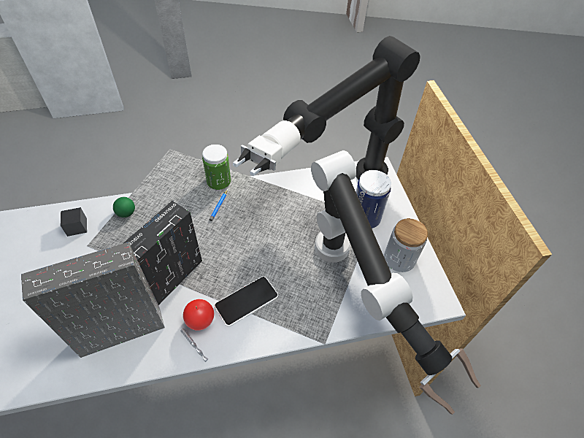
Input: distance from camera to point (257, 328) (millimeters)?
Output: 1026 millimeters
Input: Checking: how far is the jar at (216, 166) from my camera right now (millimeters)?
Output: 1195 millimeters
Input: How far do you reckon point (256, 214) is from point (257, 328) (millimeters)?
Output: 336 millimeters
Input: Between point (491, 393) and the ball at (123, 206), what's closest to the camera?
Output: the ball at (123, 206)
